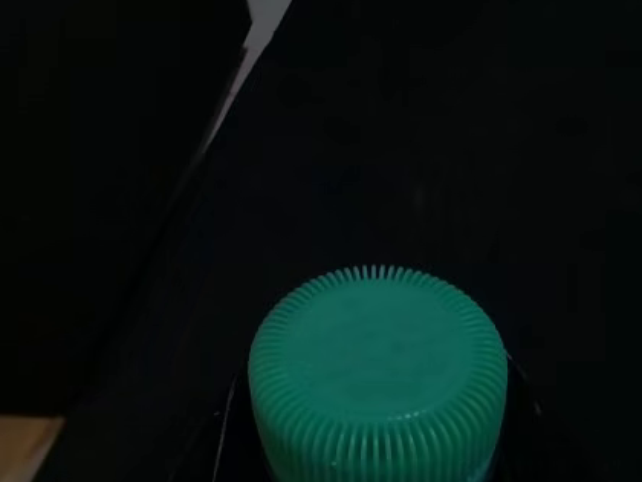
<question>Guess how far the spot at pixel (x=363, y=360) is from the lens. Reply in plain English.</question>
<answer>Roughly 7.2 centimetres.</answer>
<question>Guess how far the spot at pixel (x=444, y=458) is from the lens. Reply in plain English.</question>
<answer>Roughly 6.9 centimetres.</answer>
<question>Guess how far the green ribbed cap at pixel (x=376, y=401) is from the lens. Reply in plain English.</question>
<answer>Roughly 6.8 centimetres.</answer>
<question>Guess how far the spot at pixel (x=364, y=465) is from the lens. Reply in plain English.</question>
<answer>Roughly 6.6 centimetres.</answer>
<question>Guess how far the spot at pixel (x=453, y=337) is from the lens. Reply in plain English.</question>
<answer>Roughly 7.6 centimetres.</answer>
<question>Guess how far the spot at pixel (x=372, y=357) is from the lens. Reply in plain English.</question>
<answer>Roughly 7.3 centimetres.</answer>
